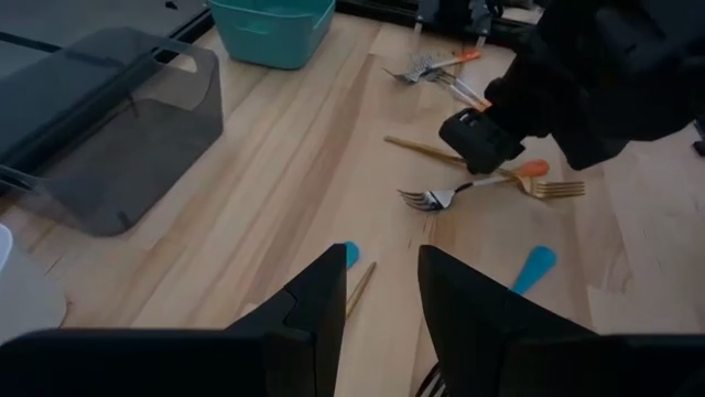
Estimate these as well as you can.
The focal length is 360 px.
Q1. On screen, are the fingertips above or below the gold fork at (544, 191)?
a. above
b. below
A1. b

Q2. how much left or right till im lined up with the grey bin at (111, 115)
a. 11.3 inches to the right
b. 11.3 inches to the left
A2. b

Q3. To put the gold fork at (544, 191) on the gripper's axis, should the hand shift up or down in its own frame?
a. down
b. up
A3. a

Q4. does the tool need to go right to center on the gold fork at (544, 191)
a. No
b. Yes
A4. b

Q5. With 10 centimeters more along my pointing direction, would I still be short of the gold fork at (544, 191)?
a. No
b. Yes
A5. b

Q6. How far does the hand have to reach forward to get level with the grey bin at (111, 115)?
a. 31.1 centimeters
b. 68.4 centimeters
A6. a

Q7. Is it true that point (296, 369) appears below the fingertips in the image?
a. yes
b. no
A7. a

